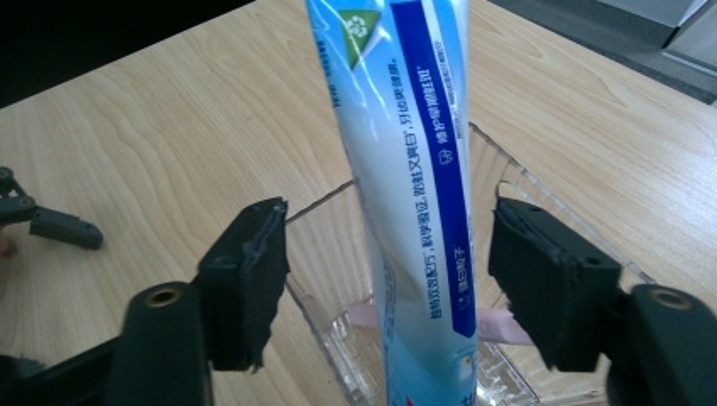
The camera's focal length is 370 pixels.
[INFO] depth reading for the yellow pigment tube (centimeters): Not in view
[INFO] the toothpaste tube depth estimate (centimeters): 11.0
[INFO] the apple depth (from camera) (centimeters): Not in view
